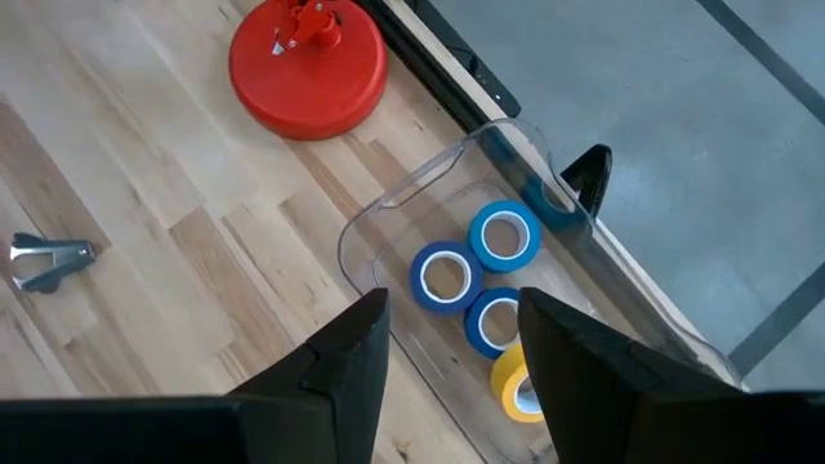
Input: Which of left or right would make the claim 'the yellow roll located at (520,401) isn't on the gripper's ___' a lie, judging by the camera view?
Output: right
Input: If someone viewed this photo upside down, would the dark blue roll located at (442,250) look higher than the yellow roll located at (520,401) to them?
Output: no
